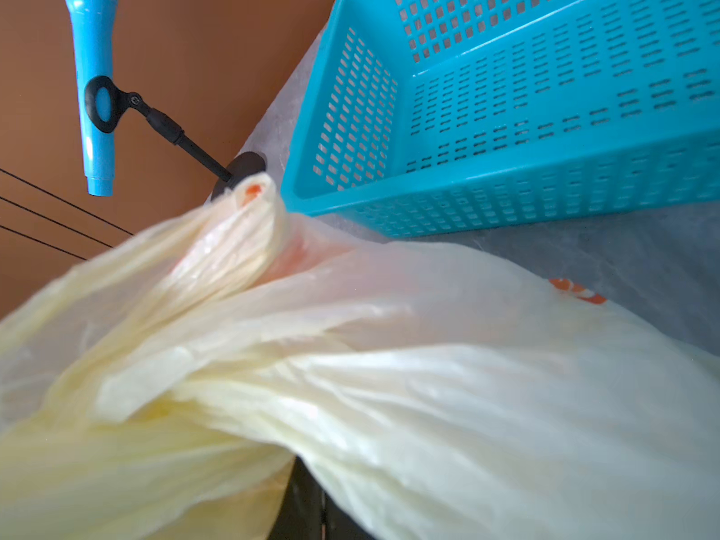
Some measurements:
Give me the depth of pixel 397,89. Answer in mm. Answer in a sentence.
The distance between the lens and pixel 397,89 is 341mm.

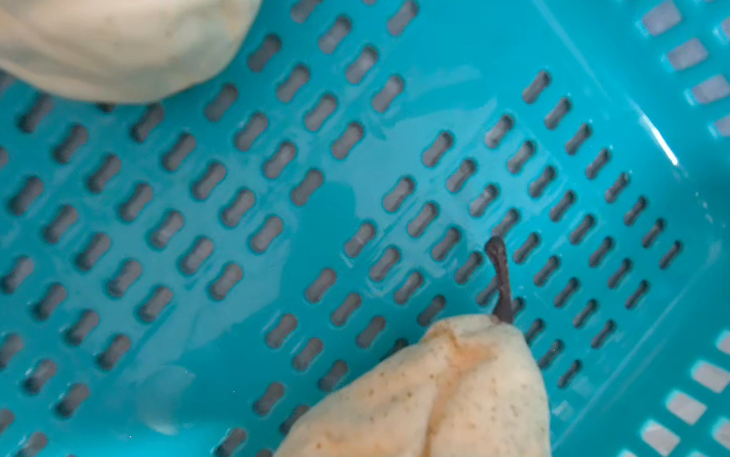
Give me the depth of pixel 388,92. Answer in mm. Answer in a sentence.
The distance between the lens and pixel 388,92 is 116mm.

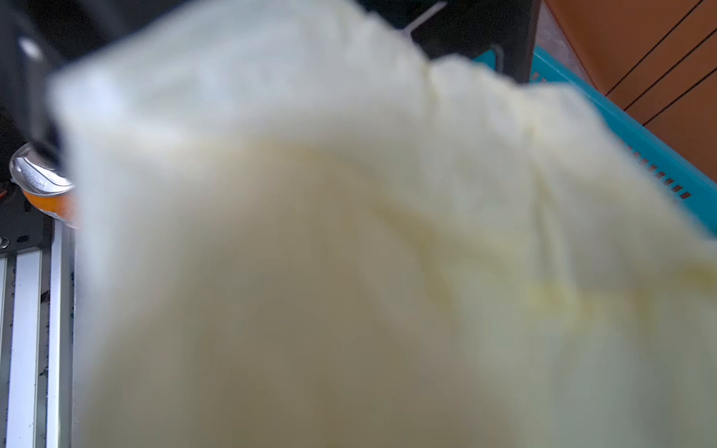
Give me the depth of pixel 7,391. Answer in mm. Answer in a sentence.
The distance between the lens and pixel 7,391 is 313mm.

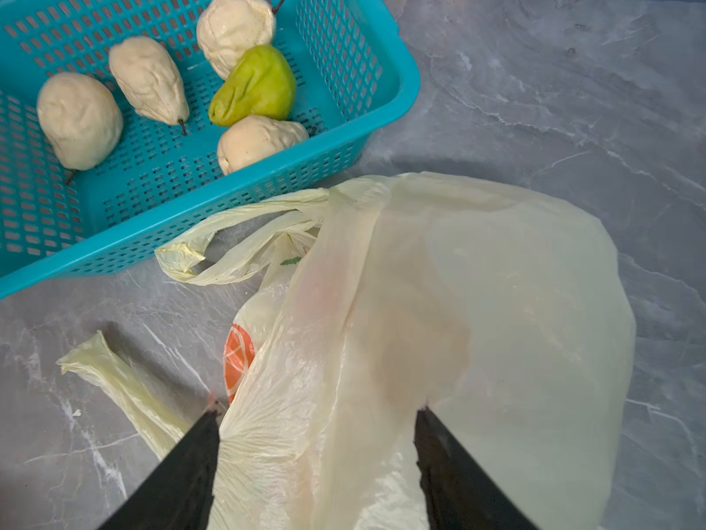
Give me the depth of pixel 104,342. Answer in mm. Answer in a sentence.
The distance between the lens and pixel 104,342 is 247mm.

